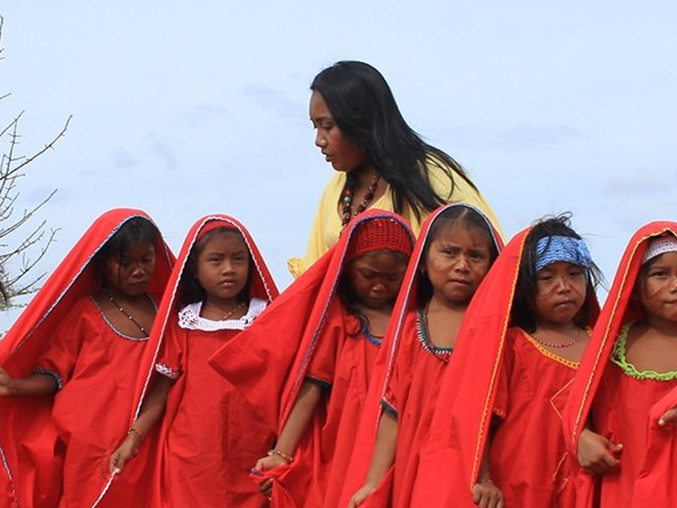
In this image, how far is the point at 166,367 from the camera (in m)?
6.32

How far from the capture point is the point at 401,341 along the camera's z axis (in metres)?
5.76

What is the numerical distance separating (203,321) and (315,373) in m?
0.60

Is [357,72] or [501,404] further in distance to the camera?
[357,72]

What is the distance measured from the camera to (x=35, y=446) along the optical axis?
21.3 feet

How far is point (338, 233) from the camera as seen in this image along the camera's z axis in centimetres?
668

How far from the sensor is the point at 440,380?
560 cm

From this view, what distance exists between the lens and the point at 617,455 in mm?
5094

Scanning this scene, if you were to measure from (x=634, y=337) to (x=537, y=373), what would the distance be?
1.19 ft

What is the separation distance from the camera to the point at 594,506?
5.16 metres

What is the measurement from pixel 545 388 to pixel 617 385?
30 cm

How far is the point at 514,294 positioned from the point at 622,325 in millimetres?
382

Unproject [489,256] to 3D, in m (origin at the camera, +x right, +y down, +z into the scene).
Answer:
(0.55, 0.01, 5.77)

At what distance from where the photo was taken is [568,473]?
5275mm

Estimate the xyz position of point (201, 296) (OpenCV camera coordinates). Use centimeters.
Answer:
(-56, 17, 655)

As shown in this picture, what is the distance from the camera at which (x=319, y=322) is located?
601cm

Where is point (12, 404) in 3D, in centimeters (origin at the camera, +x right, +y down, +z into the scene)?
(-133, 62, 646)

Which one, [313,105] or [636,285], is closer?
[636,285]

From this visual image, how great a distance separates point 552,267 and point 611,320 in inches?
16.3

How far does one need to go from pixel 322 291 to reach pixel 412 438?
745 millimetres
